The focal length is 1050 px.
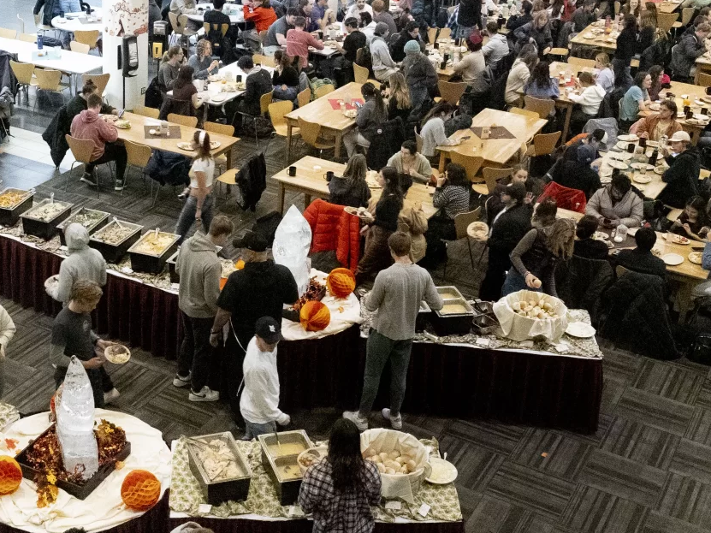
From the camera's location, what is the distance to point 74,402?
16.4 feet

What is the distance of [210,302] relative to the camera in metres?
6.80

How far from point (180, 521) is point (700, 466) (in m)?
3.77

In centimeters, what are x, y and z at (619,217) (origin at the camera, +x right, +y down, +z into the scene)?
(208, -40, 888)

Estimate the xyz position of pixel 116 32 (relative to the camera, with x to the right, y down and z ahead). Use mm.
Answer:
(-2865, -2824, 12339)

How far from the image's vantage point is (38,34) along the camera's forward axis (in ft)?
41.7

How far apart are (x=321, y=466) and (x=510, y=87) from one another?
7571 mm

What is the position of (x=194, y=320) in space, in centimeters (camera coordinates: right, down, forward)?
(-108, 36, 697)

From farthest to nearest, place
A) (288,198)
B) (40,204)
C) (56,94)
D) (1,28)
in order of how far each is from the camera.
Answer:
(1,28)
(56,94)
(288,198)
(40,204)

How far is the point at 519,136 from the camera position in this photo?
10686mm

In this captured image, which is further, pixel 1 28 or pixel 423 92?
pixel 1 28

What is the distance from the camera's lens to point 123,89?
12.6m

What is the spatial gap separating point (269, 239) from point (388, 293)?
1.21 meters

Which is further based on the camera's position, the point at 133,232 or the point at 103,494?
the point at 133,232

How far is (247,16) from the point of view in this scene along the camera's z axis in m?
14.5

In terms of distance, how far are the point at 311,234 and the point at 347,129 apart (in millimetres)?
3114

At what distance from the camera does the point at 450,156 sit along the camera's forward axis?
1026 cm

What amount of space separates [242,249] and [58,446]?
2.21 meters

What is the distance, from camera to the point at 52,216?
7.94 metres

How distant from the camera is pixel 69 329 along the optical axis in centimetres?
592

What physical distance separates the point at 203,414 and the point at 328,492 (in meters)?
2.41

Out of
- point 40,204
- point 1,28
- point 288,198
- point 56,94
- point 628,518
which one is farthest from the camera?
point 1,28
